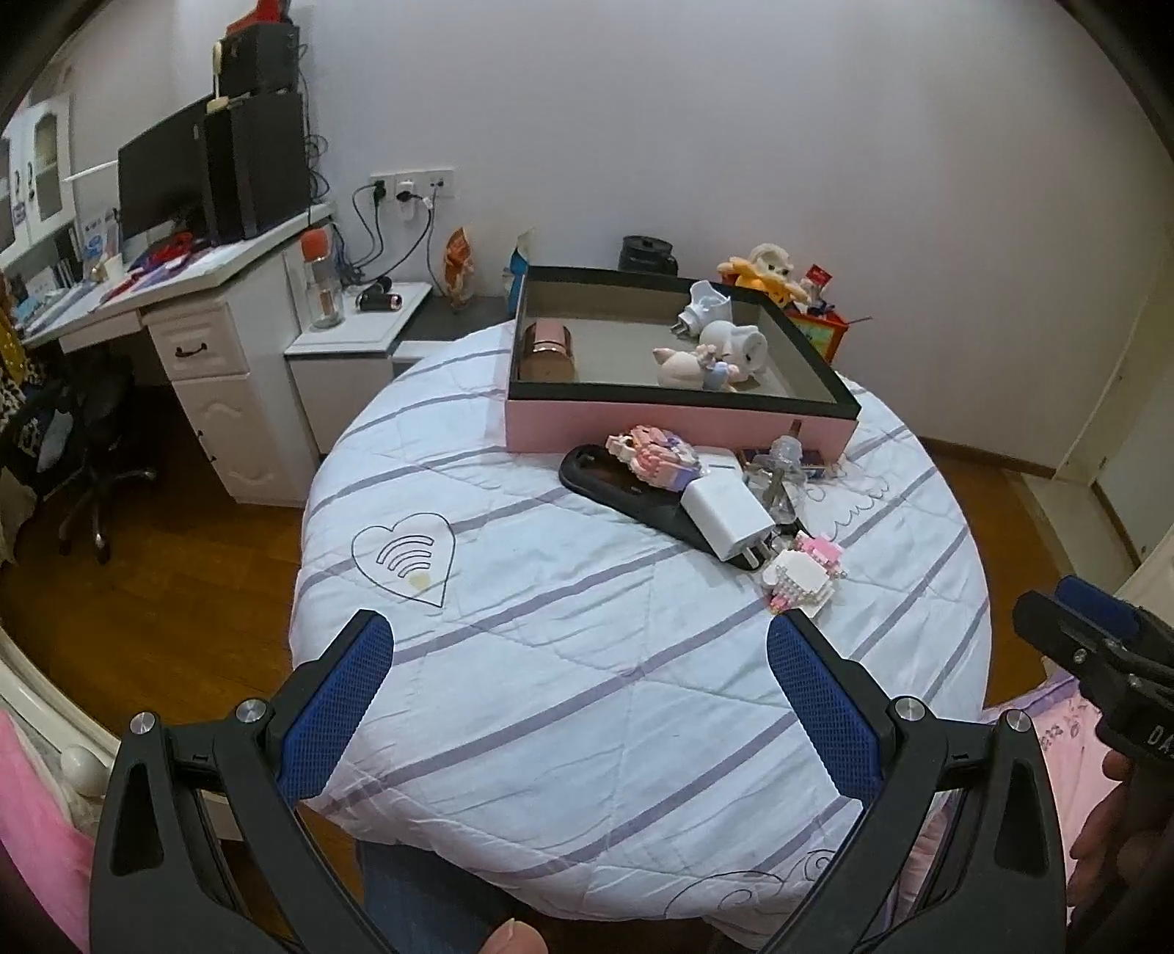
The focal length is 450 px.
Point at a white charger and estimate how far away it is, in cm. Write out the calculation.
Location: (726, 514)
Endpoints: (702, 475), (750, 547)
Span in pixels = √((750 − 702)² + (547 − 475)²) = 87 px
True span ≈ 5.4 cm
Distance = focal length × true span ÷ span in pixels = 450 × 5.4 ÷ 87 = 27.9 cm
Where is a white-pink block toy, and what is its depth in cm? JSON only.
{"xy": [804, 576], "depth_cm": 23.9}
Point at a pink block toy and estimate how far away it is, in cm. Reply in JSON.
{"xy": [657, 455], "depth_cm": 28.1}
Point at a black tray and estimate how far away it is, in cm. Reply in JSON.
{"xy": [616, 487], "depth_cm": 29.6}
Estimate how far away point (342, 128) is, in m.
0.832
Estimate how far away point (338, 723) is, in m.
0.076
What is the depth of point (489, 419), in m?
0.349
